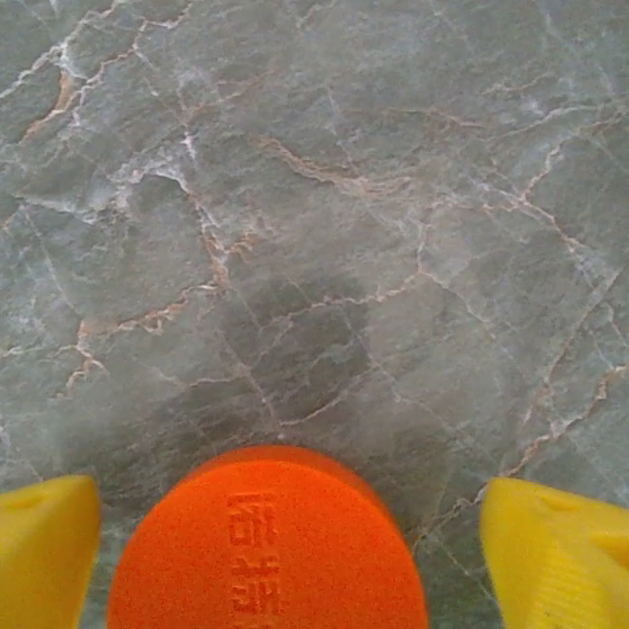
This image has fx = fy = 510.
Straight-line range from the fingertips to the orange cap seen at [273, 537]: 0.015 meters.
